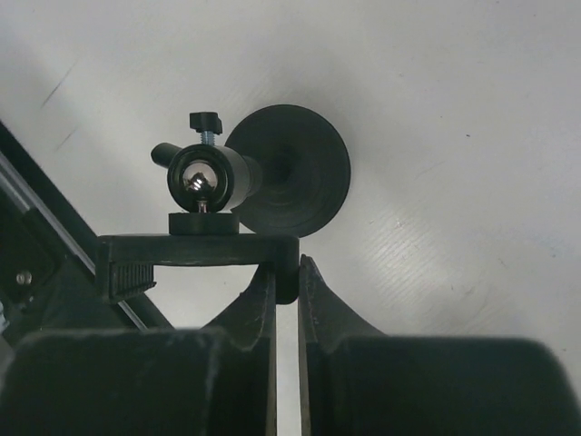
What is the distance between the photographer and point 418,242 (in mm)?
293

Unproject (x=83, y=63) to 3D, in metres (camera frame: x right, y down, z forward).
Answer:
(-0.197, -0.151, 0.331)

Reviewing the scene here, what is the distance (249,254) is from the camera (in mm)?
127

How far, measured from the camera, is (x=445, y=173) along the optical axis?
283 millimetres

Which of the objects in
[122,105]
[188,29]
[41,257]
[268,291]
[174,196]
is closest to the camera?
[268,291]

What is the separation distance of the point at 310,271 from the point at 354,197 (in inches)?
7.23

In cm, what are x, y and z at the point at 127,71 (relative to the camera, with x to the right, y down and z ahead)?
(-15.1, -13.9, 32.3)

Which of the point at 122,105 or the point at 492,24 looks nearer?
the point at 492,24

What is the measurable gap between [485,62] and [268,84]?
0.171m

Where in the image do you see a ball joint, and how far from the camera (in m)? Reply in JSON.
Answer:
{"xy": [201, 177], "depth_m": 0.136}

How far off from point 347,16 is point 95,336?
0.311 m

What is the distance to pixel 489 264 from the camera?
11.20 inches

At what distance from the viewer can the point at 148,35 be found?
12.40 inches

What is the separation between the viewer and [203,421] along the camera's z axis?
3.3 cm

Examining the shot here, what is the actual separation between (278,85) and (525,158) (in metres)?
0.205

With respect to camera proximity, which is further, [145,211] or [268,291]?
[145,211]

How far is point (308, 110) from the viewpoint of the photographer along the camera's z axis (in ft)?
0.954

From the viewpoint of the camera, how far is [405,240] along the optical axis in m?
0.295
